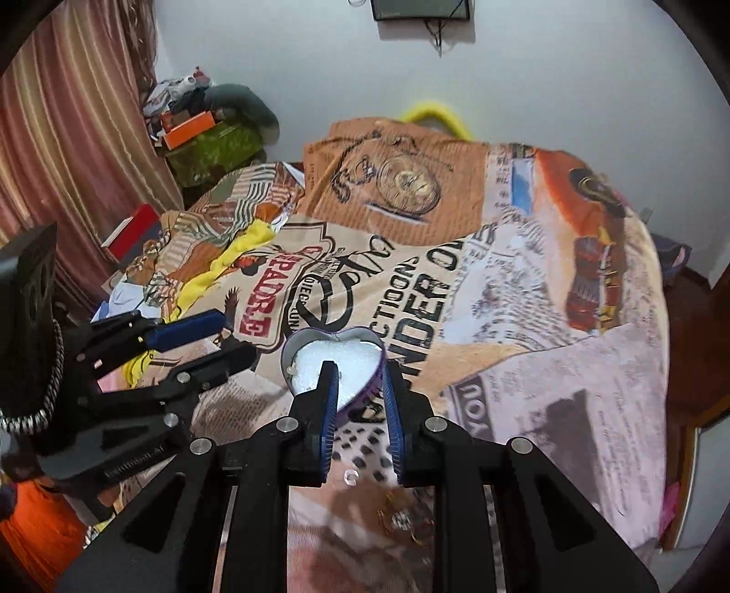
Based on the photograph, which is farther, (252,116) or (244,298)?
(252,116)

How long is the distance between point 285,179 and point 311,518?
3.199 feet

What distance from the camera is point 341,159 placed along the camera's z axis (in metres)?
0.512

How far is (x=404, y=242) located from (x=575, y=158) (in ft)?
1.650

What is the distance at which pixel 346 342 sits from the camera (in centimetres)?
28.1

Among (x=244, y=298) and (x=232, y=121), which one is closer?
(x=244, y=298)

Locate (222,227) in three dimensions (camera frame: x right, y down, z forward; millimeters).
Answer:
(-464, -259, 880)

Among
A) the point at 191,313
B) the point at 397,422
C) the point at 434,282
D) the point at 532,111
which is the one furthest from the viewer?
the point at 532,111

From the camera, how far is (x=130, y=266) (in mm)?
734

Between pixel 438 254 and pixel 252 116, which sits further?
pixel 252 116

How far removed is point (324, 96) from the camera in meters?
1.170

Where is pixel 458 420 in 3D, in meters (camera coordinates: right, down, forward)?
(0.081, 0.093, 0.196)

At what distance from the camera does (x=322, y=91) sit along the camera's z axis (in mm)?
1149

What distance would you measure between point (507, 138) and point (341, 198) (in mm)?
1034

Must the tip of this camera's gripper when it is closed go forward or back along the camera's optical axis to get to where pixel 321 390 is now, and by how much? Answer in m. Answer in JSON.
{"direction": "back", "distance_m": 0.030}

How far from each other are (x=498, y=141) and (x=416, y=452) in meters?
1.400

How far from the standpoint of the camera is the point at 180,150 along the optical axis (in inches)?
45.86

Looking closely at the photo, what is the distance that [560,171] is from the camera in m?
0.460

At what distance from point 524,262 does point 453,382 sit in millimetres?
209

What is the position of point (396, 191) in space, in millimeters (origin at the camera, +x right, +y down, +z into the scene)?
(78, -210, 508)

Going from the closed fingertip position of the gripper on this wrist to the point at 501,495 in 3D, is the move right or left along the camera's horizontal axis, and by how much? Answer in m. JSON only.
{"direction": "right", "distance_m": 0.039}

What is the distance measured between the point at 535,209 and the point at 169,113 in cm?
173.4

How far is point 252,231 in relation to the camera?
566 millimetres

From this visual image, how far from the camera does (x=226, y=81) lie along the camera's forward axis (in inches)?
47.41

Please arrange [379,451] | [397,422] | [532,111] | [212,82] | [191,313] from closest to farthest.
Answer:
[397,422] < [379,451] < [191,313] < [532,111] < [212,82]

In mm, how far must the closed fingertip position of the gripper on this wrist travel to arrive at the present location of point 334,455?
110

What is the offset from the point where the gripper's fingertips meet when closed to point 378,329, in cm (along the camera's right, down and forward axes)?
(2.3, -0.7, 17.5)
